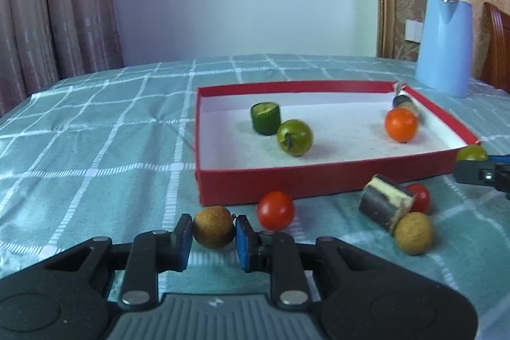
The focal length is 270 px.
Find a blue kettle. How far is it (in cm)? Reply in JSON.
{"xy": [436, 71], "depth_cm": 42.6}
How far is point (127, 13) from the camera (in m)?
1.150
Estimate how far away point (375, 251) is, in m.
0.150
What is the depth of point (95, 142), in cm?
30.6
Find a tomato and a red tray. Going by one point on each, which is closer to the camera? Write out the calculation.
Tomato: at (276, 210), depth ≈ 17.0 cm
Red tray: at (232, 142), depth ≈ 28.0 cm
Comparison: 17.0 < 28.0
Closer: tomato
